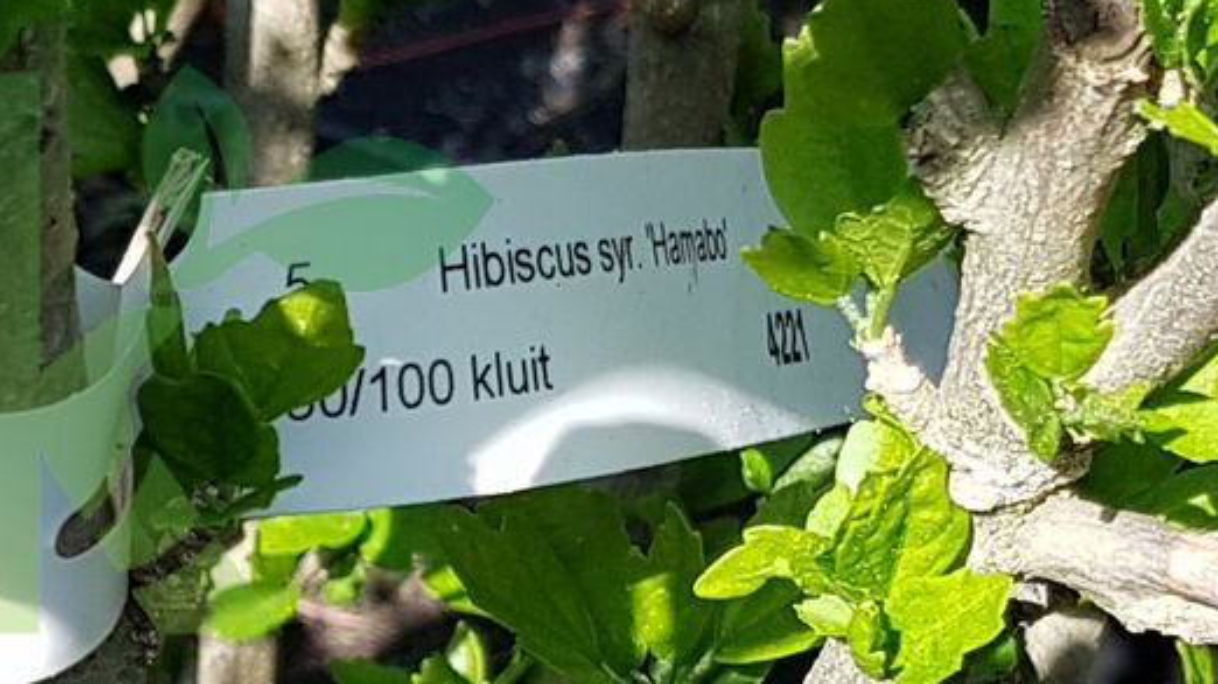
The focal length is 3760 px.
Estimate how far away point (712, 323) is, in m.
0.60
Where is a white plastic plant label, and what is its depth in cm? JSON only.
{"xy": [537, 320], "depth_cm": 58.5}
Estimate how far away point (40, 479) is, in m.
0.51
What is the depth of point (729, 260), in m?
0.61
